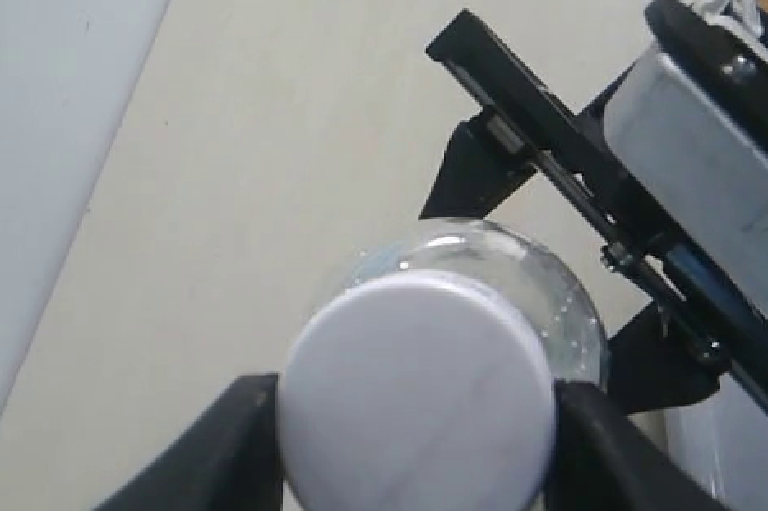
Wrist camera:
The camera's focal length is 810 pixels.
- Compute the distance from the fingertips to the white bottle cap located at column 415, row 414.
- 2.0 centimetres
